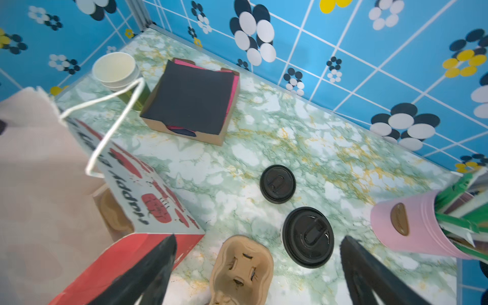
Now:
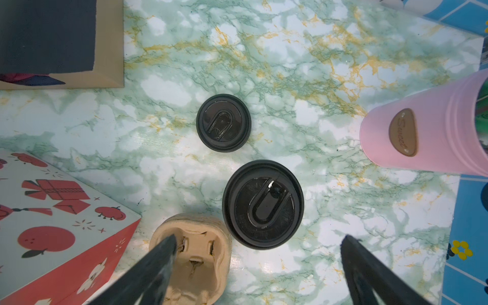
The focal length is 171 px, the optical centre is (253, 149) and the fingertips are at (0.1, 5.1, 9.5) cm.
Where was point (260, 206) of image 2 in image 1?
[309, 233]
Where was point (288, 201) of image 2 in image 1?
[326, 236]
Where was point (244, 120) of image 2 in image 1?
[292, 184]
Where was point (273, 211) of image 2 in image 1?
[316, 238]
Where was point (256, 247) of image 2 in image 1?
[301, 263]
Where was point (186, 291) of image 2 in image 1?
[234, 298]
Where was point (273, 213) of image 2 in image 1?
[316, 240]
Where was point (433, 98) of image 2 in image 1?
[413, 199]
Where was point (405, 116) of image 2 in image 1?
[399, 207]
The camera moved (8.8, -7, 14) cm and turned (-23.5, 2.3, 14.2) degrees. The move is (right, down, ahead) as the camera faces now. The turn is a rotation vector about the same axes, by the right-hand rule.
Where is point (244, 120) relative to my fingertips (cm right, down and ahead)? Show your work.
In image 1: (292, 184)
Lens distortion: small
With the camera's turn undone = (292, 184) rotated by (23.5, -2.3, -14.2) degrees = (284, 104)
Parallax in x = 284 − 244 = 40 px
Pixels from centre = 284 − 253 = 31 px
Depth = (focal length × move right − pixels from centre × move ahead) ÷ parallax = (171 × 8.8 − 31 × 14) ÷ 40 = (1504.8 − 434) ÷ 40 = 1070.8 ÷ 40 = 26.8 cm
Right of the camera ≈ -1.4 cm
Down from the camera ≈ -4.2 cm
From the fingertips = (right, down, depth) − fingertips = (-1.4, -4.2, 26.8) − (0.1, 5.1, 9.5) = (-1.5, -9.3, 17.3) cm
Is that point where the fingertips would close? no
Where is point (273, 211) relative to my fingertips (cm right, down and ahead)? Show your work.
In image 1: (316, 238)
Lens distortion: small
With the camera's turn undone = (316, 238) rotated by (23.5, -2.3, -14.2) degrees = (312, 146)
Parallax in y = 146 − 211 = -65 px
Pixels from centre = 146 − 149 = -3 px
Depth = (focal length × move down − pixels from centre × move ahead) ÷ parallax = (171 × (-7) − (-3) × 14) ÷ (-65) = (-1197 − (-42)) ÷ (-65) = -1155 ÷ (-65) = 17.8 cm
Right of the camera ≈ 2.1 cm
Down from the camera ≈ 6.0 cm
From the fingertips = (right, down, depth) − fingertips = (2.1, 6.0, 17.8) − (0.1, 5.1, 9.5) = (2.0, 0.9, 8.3) cm
Is that point where the fingertips would close? no
